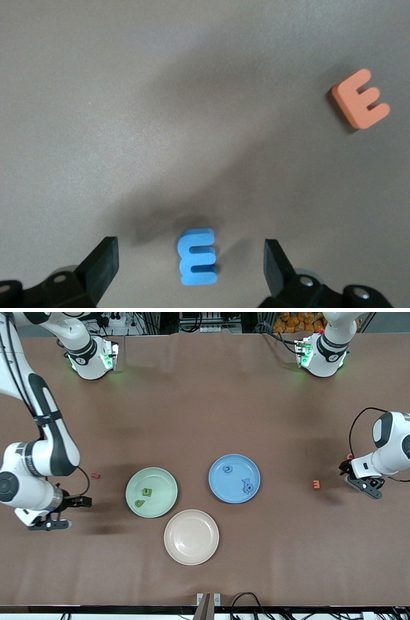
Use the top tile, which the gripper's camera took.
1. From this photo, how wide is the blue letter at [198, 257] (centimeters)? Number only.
2.3
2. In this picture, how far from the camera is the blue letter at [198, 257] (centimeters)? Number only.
16.1
